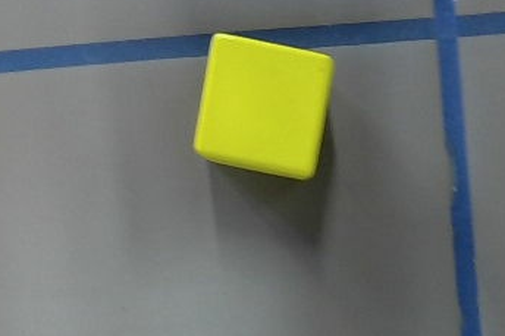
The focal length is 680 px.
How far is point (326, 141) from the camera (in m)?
0.320
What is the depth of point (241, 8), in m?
0.316
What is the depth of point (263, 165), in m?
0.271
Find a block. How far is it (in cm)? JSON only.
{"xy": [264, 96], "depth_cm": 26.9}
